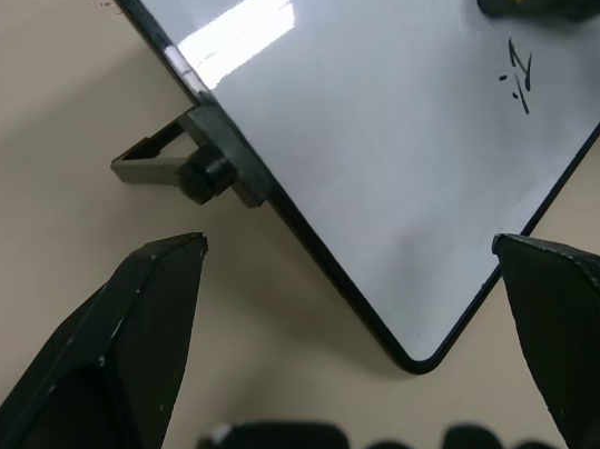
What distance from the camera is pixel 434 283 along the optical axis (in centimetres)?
13.7

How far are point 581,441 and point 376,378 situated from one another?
7.3 centimetres

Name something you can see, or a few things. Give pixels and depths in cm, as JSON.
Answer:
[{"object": "drawings", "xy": [520, 72], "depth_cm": 15.5}]

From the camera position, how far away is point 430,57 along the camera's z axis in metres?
0.13

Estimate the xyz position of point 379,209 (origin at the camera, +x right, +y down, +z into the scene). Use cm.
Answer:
(2.3, -0.4, 12.5)

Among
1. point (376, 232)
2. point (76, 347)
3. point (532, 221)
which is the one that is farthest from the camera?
point (532, 221)

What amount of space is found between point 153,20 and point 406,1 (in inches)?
3.03

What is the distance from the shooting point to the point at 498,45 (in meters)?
0.15

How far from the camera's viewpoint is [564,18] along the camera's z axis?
164mm

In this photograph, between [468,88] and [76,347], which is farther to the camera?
[468,88]

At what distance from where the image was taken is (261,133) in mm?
107

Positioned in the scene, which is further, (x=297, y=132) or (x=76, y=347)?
(x=297, y=132)

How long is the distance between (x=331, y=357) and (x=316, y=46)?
0.301 ft

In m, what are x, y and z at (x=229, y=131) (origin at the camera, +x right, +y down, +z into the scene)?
(-0.016, -0.021, 0.100)

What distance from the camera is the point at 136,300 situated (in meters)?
0.07

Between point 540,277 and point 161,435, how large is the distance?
7.6cm

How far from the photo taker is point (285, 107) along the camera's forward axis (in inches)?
4.37

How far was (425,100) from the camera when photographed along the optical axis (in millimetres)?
134
